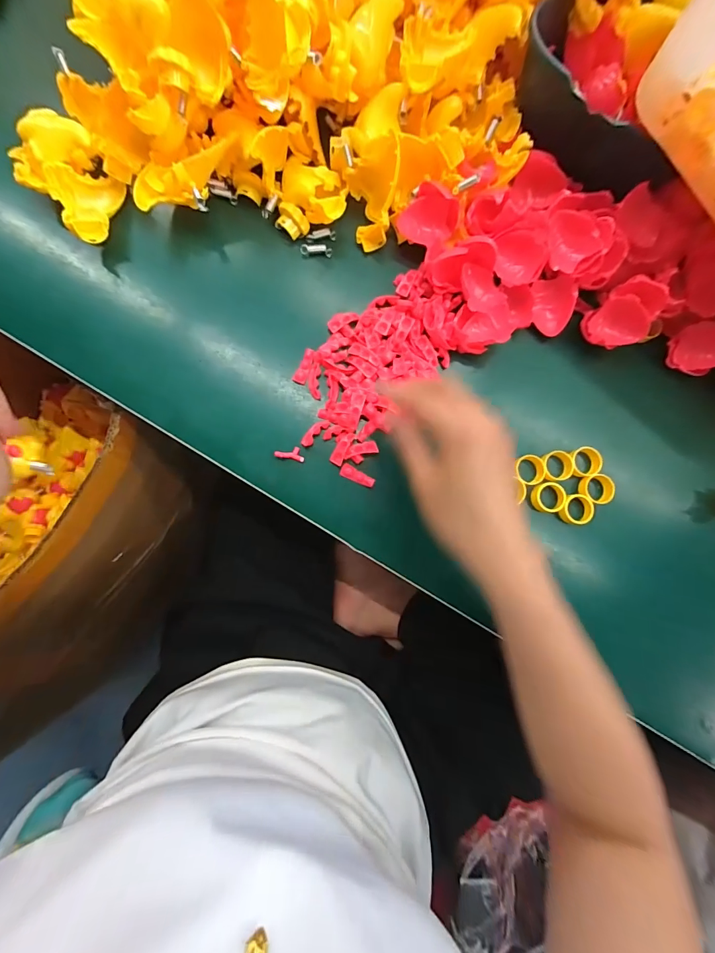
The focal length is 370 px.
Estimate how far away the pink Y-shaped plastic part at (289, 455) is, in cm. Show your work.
Edge pixels: (273, 452), (304, 457)
True span: about 2.6 cm
Span in the image = sqrt((304 - 273)^2 + (457 - 452)^2) = 31 px
Depth = focal length * true span / span in the image = 370 * 2.6 / 31 = 31.0 cm
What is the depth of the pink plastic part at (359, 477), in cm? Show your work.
Edge pixels: (340, 467), (373, 486)
True span: about 3.2 cm
Span in the image = sqrt((373 - 340)^2 + (486 - 467)^2) = 38 px
Depth = focal length * true span / span in the image = 370 * 3.2 / 38 = 31.2 cm
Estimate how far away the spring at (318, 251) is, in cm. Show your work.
Edge pixels: (299, 249), (332, 250)
True span: about 3.0 cm
Span in the image = sqrt((332 - 299)^2 + (250 - 249)^2) = 33 px
Depth = focal length * true span / span in the image = 370 * 3.0 / 33 = 33.6 cm
